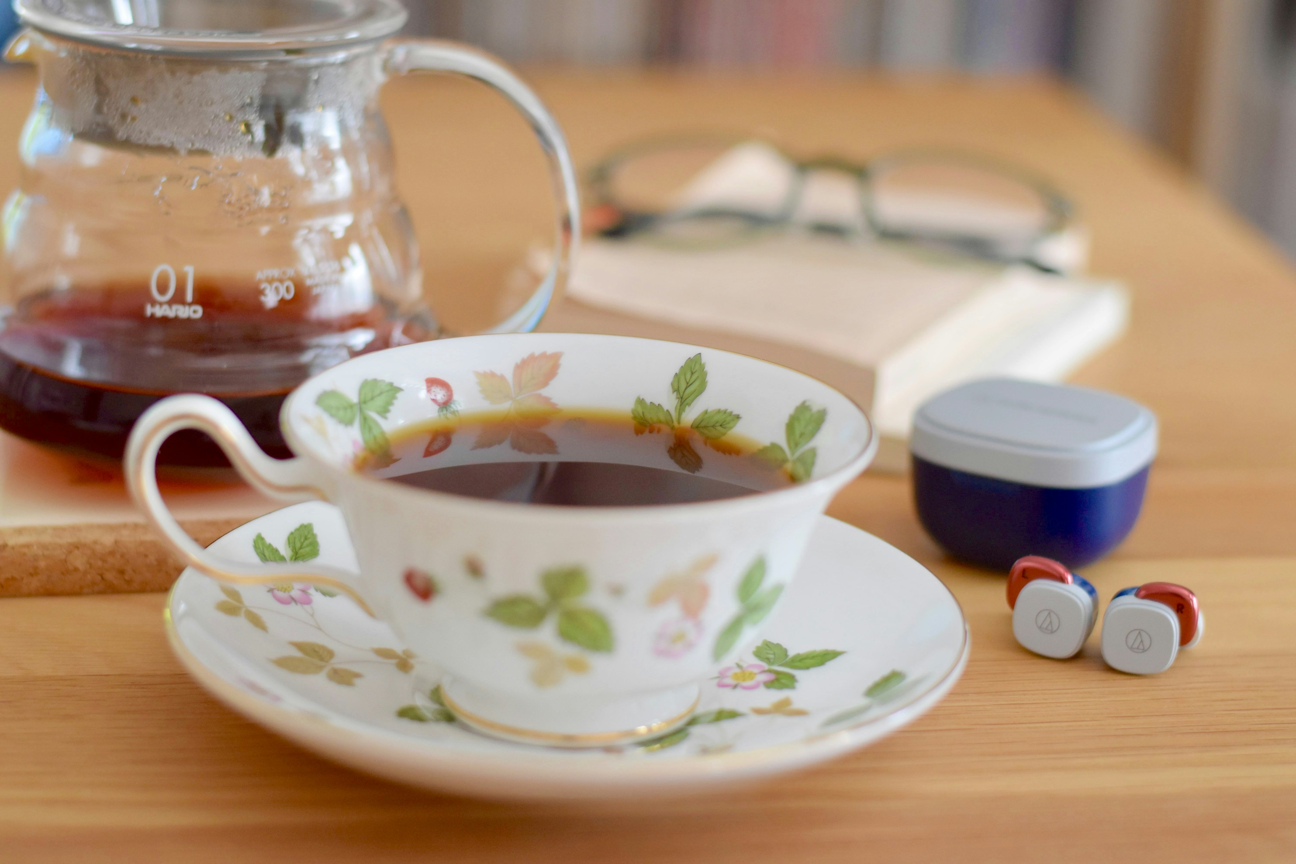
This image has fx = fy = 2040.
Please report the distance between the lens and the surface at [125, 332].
43.3 cm
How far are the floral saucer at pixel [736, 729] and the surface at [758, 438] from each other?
5.5 cm
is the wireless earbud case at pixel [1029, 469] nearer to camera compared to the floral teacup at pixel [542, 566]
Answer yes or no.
no
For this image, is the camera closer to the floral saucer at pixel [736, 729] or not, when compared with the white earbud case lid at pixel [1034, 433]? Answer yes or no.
yes
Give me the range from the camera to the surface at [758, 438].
37.3 cm
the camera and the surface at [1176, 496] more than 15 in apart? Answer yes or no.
yes
